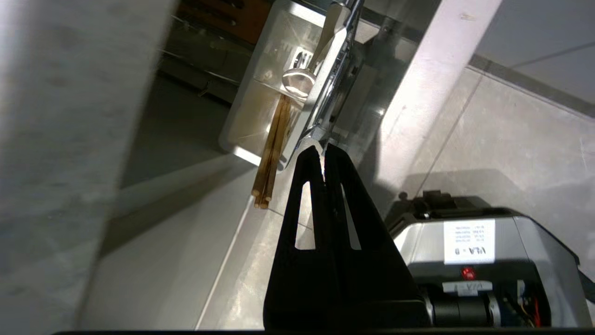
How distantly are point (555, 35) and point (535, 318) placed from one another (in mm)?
631

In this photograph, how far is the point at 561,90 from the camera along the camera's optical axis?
681mm

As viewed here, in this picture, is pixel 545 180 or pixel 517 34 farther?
pixel 545 180

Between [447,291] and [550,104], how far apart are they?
21.91 inches

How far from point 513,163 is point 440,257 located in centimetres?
39.7

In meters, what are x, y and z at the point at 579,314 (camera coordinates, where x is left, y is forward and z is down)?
(-0.659, 0.693, 0.330)

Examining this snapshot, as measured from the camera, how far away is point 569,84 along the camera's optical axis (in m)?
0.63

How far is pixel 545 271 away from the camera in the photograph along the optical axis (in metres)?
0.66

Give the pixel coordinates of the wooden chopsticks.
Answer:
(274, 149)

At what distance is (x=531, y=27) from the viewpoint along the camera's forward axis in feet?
1.58

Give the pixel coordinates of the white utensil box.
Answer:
[261,93]

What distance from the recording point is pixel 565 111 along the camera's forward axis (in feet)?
2.55

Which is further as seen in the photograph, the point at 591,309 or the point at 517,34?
the point at 591,309

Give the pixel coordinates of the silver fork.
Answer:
(333, 69)

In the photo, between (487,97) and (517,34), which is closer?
(517,34)

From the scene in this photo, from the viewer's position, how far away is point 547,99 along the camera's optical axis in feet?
2.52

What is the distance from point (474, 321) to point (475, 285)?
83 mm

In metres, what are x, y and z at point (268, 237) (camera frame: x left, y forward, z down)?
(0.083, 0.992, 0.215)

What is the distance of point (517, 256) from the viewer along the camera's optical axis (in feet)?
2.09

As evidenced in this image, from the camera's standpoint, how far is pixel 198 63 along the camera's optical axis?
39.0cm
